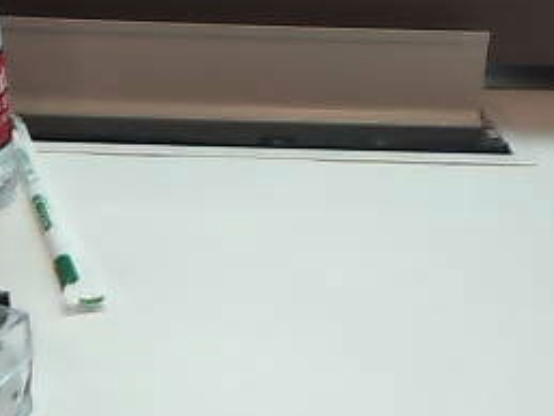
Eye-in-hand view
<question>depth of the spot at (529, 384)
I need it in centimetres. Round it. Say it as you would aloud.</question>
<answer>Forty centimetres</answer>
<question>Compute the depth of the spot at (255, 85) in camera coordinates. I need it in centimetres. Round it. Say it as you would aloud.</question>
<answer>Seventy-one centimetres</answer>
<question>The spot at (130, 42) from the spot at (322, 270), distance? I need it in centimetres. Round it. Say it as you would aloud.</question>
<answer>Twenty-eight centimetres</answer>
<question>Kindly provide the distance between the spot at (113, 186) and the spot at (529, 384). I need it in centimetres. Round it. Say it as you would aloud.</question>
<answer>Twenty-seven centimetres</answer>
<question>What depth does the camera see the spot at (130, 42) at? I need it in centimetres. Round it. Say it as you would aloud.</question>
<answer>Sixty-nine centimetres</answer>
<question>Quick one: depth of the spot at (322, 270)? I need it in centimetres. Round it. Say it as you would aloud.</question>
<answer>Forty-nine centimetres</answer>
